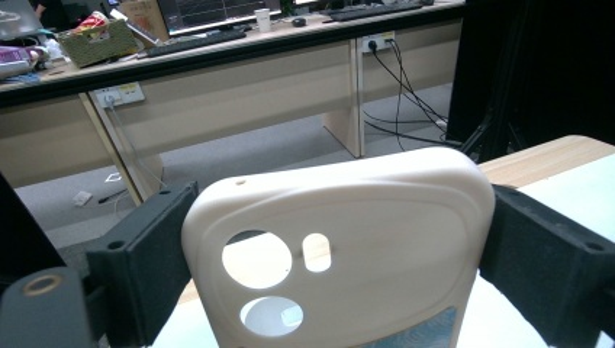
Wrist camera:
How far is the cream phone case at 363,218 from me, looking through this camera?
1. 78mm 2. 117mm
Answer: 1
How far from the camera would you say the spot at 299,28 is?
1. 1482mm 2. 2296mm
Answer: 1
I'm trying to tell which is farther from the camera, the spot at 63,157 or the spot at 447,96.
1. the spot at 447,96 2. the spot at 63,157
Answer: 1
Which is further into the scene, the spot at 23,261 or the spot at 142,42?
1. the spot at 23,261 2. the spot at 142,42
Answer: 2
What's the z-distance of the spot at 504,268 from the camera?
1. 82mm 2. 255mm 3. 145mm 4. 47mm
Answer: 1
